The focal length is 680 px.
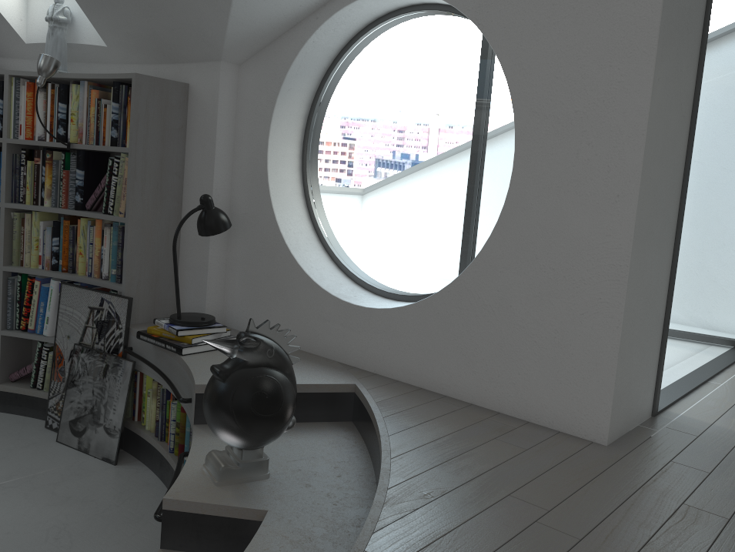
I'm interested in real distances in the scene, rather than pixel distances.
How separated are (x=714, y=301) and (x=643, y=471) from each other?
2481 centimetres

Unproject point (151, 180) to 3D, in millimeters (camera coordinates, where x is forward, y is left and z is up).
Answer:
(3747, 1193, 527)

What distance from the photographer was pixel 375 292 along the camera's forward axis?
11.7 feet

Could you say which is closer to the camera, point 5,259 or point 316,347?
point 316,347

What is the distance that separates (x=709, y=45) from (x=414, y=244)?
41.0ft

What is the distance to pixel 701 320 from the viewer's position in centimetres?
2450

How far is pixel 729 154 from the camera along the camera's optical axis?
23944mm

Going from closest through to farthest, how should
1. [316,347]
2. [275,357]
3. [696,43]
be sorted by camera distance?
[275,357] < [696,43] < [316,347]

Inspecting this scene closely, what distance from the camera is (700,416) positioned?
9.87ft

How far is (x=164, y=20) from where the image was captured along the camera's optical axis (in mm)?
3530

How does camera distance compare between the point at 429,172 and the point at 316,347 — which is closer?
the point at 316,347

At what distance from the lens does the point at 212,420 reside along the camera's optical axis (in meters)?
2.33

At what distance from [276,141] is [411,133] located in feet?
99.3

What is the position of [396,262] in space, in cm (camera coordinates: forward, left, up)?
(2351, -101, 45)

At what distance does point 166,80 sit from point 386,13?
127cm

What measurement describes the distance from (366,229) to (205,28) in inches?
798

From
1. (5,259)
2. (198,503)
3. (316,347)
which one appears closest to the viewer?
(198,503)

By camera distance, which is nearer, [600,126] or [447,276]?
[600,126]

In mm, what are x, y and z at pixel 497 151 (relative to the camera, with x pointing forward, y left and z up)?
(39023, -7480, 7172)

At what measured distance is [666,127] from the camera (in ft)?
8.38

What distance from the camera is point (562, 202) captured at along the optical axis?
103 inches

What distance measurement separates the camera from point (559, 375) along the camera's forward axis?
2.65 m

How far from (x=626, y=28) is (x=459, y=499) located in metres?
1.72
